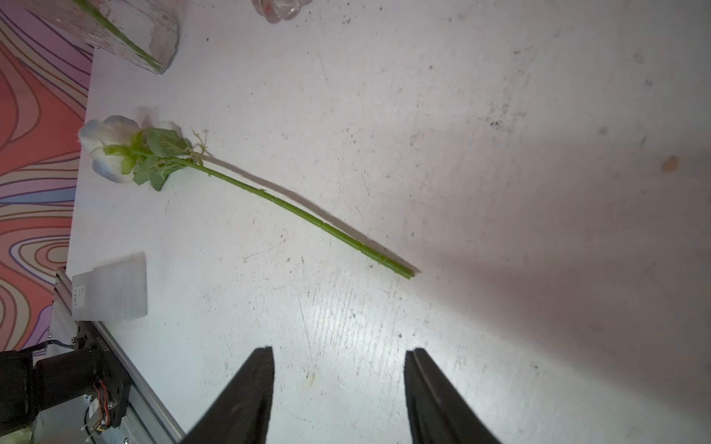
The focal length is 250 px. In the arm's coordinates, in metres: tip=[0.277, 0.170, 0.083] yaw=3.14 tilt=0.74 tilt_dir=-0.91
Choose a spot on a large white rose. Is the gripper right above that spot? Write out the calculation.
Large white rose: at (112, 131)
Spot straight below the gripper: (402, 316)
Error right in the image ≈ -0.346 m
Error up in the image ≈ 0.172 m
Image right, in the arm's axes = (cos(yaw), sin(yaw)) = (cos(3.14), sin(3.14)) = (-1.000, 0.002)
Image up, in the arm's axes = (-sin(yaw), cos(yaw)) = (-0.002, -1.000)
Move = error right * image right + error up * image up = -0.346 * (-1.000, 0.002) + 0.172 * (-0.002, -1.000) = (0.346, -0.173) m
Target = tip + move = (0.277, 0.170) + (0.346, -0.173) = (0.623, -0.003) m
Length of the move = sqrt(0.346^2 + (-0.173)^2) = 0.387 m
Lined up (within 0.02 m)? 0.387 >= 0.02, so no
